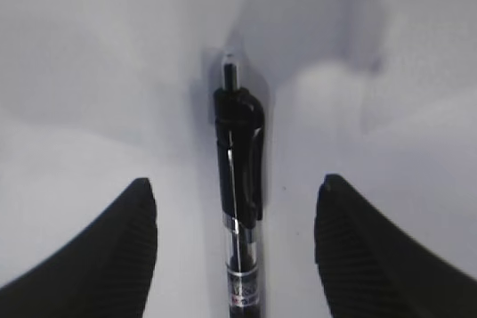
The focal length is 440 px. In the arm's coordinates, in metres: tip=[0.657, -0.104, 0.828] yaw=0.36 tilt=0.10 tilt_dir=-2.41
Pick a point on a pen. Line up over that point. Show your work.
Pen: at (241, 195)
Spot straight below the gripper: (237, 148)
Offset right in the picture ≈ 0.002 m
Offset up in the picture ≈ -0.017 m
Picture right, in the arm's axes = (cos(yaw), sin(yaw)) = (cos(0.36), sin(0.36)) = (0.936, 0.352)
Picture up, in the arm's axes = (-sin(yaw), cos(yaw)) = (-0.352, 0.936)
Move = offset right × picture right + offset up × picture up = 0.002 × (0.936, 0.352) + (-0.017) × (-0.352, 0.936) = (0.008, -0.015) m
Goal = tip + move = (0.657, -0.104) + (0.008, -0.015) = (0.665, -0.119) m
Distance to move = √(0.008² + (-0.015)²) = 0.017 m
Lined up before the move (within 0.02 m)? 0.017 < 0.02, so yes
